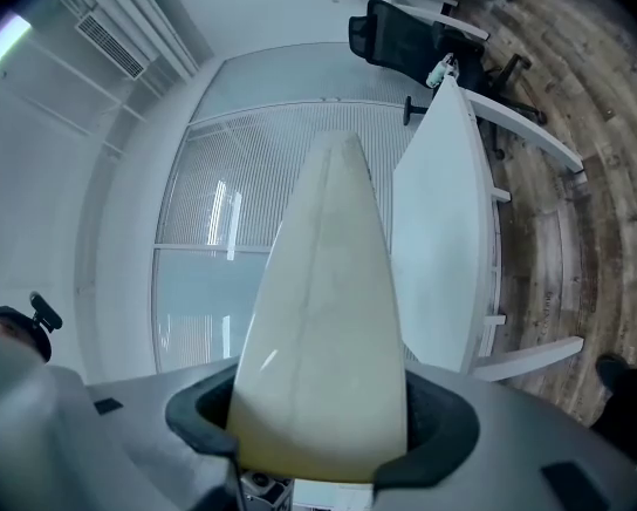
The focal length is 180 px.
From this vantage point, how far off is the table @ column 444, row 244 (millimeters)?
I'd estimate 376mm.
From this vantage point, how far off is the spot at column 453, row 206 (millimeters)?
I'd estimate 341mm.
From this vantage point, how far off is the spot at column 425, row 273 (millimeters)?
I'd estimate 461mm.
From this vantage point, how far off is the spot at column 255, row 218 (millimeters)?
I'd estimate 973mm.
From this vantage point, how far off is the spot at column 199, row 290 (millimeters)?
I'd estimate 956mm.
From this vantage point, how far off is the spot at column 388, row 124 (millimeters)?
I'd estimate 938mm.
